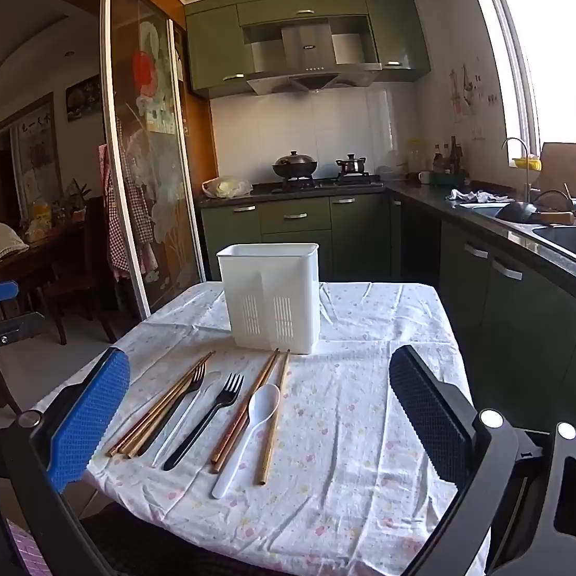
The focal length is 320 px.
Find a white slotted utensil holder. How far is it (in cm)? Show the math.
Location: (270, 303)
Endpoints: (267, 243), (270, 350)
Size in the image = sqrt((270 - 267)^2 + (350 - 243)^2) = 107 px
Physical size: about 16.7 cm
Depth = focal length * physical size / size in the image = 320 * 16.7 / 107 = 49.9 cm
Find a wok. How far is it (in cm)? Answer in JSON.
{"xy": [295, 165], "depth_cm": 213.2}
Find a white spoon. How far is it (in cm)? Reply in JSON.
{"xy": [248, 433], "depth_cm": 32.9}
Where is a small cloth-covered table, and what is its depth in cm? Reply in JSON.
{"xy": [362, 441], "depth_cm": 29.1}
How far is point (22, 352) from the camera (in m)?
1.933
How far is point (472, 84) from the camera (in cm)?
134.1
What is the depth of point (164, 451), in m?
0.307
